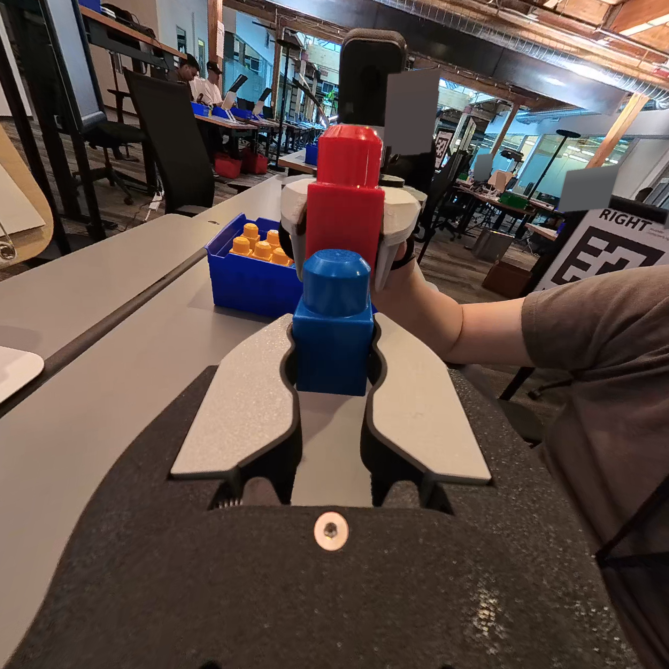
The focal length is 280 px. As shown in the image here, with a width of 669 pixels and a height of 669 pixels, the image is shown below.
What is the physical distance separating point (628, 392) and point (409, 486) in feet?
1.390

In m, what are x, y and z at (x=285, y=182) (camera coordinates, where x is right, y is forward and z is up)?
(-0.031, 0.177, 0.096)

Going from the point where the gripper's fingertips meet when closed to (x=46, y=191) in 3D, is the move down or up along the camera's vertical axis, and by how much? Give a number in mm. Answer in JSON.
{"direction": "up", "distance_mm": 728}

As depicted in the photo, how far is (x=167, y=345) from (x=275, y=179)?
5.130 feet

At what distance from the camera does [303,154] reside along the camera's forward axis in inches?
85.54

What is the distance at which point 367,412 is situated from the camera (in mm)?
78

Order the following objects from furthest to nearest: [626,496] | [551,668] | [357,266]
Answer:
[626,496] → [357,266] → [551,668]

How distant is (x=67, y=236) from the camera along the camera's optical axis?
5.616ft

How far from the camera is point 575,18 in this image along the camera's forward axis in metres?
3.811

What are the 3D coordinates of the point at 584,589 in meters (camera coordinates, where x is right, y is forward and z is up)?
(0.041, 0.047, -0.042)

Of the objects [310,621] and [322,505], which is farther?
[322,505]

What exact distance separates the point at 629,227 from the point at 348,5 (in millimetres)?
6102

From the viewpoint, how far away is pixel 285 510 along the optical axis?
2.06 inches

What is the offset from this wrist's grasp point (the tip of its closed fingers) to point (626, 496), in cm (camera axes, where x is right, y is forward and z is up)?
(30.8, 15.1, -17.8)

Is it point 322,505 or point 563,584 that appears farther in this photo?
point 322,505

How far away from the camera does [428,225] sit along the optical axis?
2251 mm

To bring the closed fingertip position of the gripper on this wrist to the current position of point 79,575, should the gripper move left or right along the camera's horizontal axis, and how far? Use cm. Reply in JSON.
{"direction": "left", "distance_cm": 4.2}

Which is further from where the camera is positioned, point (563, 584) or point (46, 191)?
point (46, 191)

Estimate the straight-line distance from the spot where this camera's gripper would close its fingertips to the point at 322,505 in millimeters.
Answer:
218

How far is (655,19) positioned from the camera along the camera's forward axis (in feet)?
10.981

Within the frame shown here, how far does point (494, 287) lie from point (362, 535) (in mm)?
3535

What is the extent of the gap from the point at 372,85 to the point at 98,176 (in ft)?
10.991

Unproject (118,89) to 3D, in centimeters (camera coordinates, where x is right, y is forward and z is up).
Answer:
(-270.8, 352.1, 307.5)

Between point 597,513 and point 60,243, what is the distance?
7.659ft

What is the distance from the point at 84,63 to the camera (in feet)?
2.257

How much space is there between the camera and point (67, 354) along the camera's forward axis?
1.065 feet

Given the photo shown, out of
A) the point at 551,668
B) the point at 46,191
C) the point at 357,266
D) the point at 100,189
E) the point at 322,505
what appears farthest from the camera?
the point at 100,189
